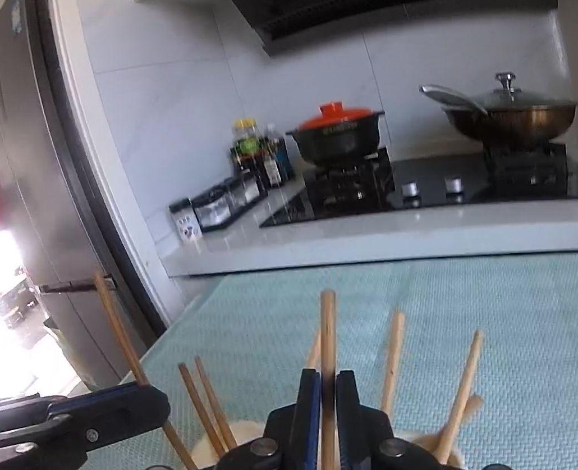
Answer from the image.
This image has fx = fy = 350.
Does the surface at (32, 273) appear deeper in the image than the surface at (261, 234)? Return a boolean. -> true
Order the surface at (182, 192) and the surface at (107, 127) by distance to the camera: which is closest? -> the surface at (107, 127)
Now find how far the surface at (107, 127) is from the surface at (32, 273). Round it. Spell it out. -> ninety-nine centimetres
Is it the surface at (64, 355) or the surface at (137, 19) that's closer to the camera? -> the surface at (137, 19)
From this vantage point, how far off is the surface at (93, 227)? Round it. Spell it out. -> eighty centimetres
